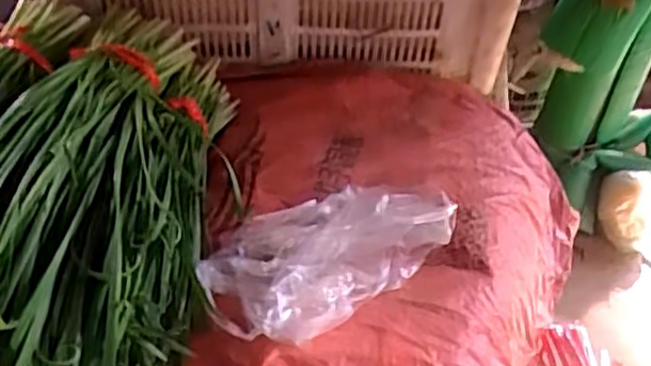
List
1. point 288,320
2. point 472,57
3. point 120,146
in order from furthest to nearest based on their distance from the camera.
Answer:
point 472,57 > point 120,146 > point 288,320

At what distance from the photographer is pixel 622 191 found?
134.5 cm

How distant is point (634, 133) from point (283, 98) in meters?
0.82

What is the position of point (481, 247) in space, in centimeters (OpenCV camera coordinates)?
(16.0, 6.7, 72.9)

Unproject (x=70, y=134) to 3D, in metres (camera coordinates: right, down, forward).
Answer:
(-0.205, -0.037, 0.584)

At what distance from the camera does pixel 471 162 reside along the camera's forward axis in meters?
0.84

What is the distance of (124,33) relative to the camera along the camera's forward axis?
77.0 cm

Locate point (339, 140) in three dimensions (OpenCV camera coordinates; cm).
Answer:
(1.6, -4.6, 81.8)

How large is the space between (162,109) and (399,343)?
29.9 cm

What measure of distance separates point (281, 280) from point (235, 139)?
0.28 meters

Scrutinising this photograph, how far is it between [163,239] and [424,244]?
0.24m

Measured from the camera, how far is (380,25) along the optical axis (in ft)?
3.05

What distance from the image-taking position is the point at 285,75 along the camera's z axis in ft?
2.98

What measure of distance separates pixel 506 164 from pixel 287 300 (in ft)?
1.27

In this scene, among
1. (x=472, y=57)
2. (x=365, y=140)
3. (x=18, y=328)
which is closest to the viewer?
(x=18, y=328)

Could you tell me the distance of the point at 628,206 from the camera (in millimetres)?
1336

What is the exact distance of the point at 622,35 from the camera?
3.993 feet

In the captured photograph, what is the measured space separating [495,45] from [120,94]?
51.5cm

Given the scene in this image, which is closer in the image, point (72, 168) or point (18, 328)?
point (18, 328)

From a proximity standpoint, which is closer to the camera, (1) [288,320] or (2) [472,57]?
(1) [288,320]

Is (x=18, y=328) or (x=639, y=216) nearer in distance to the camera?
(x=18, y=328)

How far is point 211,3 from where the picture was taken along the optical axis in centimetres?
84.7

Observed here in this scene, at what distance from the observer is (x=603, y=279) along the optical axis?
51.82 inches
